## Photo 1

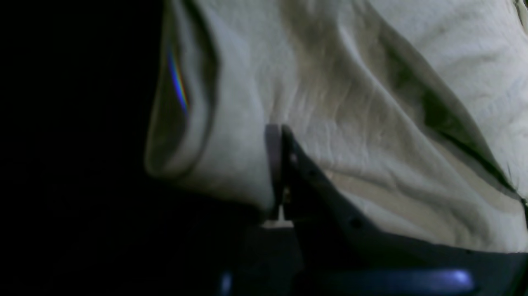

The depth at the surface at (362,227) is 6.0 centimeters.
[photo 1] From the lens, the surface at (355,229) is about 5.9 centimeters away.
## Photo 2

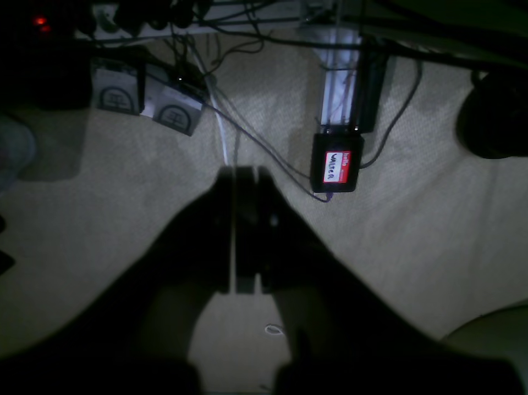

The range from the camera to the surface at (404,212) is 70.4 centimeters.
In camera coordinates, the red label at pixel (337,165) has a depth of 58.6 centimeters.
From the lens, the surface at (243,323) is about 82.1 centimeters away.
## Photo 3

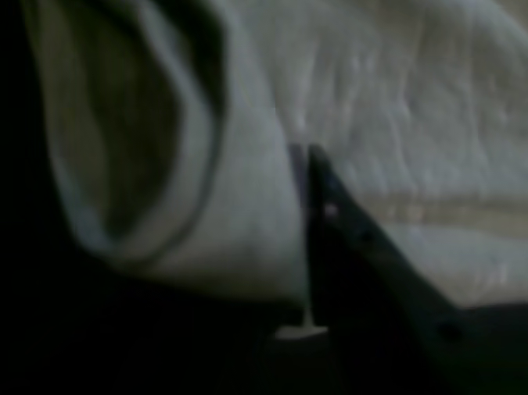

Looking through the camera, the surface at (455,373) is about 5.3 centimeters away.
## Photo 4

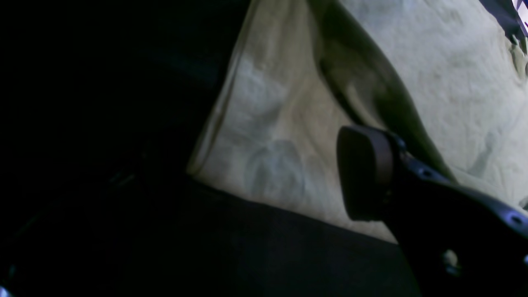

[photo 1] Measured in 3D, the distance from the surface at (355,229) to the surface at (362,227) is 0.2 centimeters.
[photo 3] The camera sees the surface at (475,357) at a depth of 5.6 centimeters.
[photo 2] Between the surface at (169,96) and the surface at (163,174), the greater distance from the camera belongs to the surface at (163,174).
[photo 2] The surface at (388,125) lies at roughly 60.3 centimeters from the camera.
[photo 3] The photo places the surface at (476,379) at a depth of 5.3 centimeters.
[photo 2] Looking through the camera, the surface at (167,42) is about 52.9 centimeters away.
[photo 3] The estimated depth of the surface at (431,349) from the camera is 5.7 centimeters.
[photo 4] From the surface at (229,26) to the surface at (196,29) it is 1.9 centimeters.
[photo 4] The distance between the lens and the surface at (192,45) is 11.9 centimeters.
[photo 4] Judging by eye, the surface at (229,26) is 12.7 centimeters from the camera.
